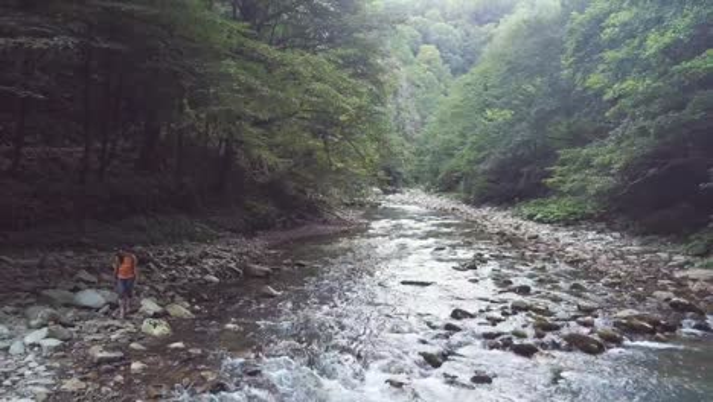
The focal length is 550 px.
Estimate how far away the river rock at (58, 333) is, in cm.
769.5
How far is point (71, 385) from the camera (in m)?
6.28
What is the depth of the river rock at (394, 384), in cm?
698.0
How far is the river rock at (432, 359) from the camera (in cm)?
777.7
